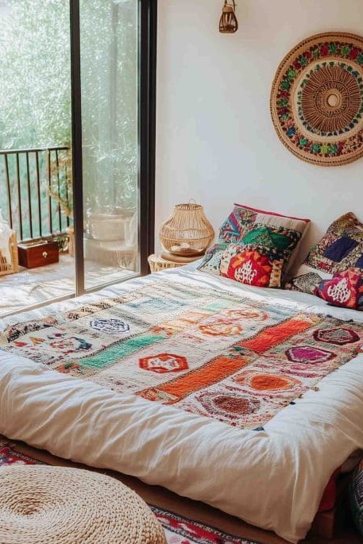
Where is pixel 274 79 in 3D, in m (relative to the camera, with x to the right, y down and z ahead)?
(0.60, -1.24, 4.48)

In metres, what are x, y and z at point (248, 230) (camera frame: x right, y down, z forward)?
(0.42, -0.26, 4.43)

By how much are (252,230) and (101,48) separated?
1.62 metres

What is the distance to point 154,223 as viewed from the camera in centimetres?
530

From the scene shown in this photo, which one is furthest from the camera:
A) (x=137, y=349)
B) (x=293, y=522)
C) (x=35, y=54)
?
(x=35, y=54)

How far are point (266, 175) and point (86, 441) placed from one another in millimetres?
2581

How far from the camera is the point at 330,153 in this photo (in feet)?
14.2

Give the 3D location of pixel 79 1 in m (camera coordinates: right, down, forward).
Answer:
(-0.65, -1.72, 4.41)

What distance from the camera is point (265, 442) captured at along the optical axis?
2.36 meters

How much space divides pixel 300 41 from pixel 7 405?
114 inches

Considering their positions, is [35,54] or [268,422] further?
[35,54]

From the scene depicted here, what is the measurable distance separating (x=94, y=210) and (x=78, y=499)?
3106 millimetres

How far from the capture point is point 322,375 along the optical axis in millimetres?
2910

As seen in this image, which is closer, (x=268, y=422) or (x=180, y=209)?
(x=268, y=422)

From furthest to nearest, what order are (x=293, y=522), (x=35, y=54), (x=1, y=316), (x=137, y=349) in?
(x=35, y=54) > (x=1, y=316) > (x=137, y=349) > (x=293, y=522)

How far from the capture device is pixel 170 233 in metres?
4.93

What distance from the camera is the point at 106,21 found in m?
4.70

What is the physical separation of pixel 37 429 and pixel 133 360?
1.78ft

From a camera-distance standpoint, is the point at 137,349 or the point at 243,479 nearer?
the point at 243,479

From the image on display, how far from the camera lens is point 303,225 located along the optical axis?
4388 mm

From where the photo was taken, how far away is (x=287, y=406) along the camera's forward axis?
8.65ft

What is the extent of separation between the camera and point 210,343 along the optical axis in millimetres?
3277

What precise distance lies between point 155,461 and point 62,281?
11.4ft
